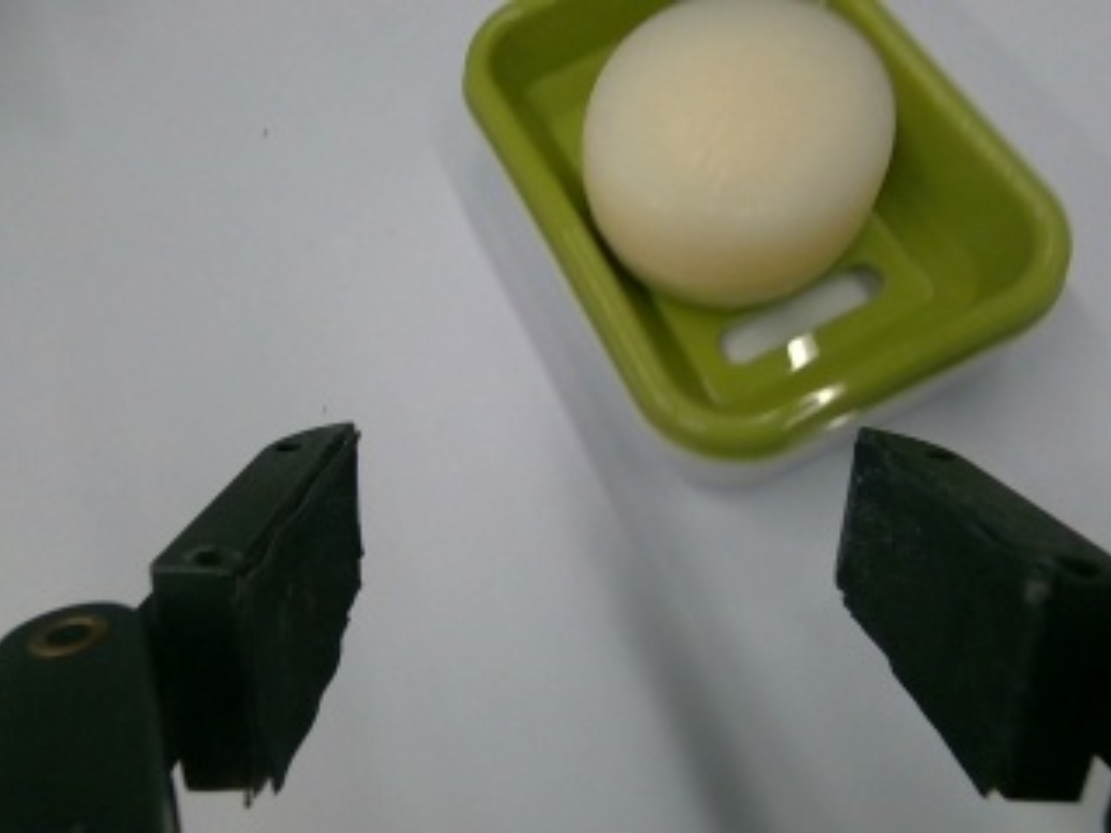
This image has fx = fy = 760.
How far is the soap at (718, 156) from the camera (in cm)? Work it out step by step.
Physical size ≈ 6.4 cm
Edge pixels: (581, 156), (890, 156)
Size in pixels = 890 - 581 = 309 px
Distance from the camera = focal length * physical size / size in pixels = 760 * 6.4 / 309 = 15.7 cm
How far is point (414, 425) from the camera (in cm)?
19.3
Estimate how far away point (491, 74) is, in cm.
18.2
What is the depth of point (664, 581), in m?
0.171
